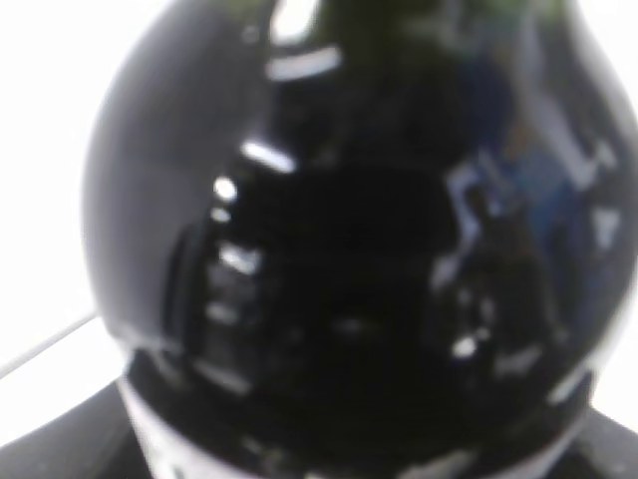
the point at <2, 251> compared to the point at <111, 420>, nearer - The point at <111, 420>.
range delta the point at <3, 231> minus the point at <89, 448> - 241 millimetres.
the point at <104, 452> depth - 66 millimetres.
